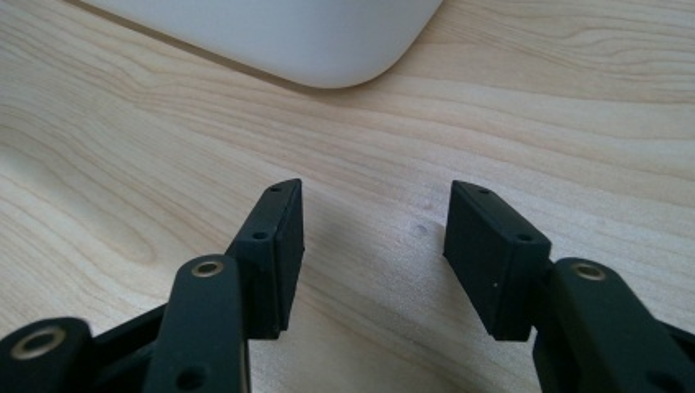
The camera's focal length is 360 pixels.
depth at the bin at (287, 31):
0.11 meters.
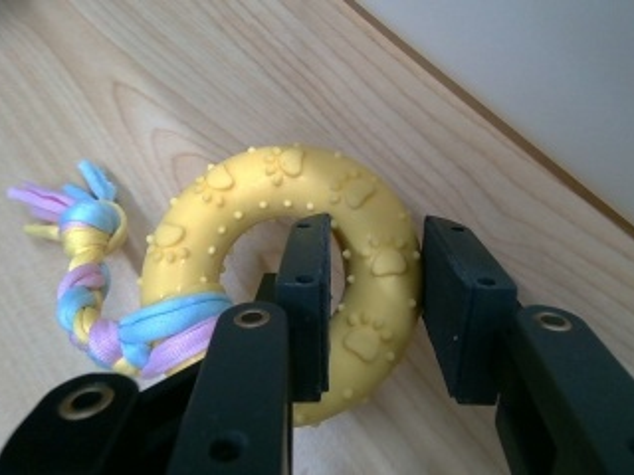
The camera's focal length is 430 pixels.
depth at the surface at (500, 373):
0.07 meters.
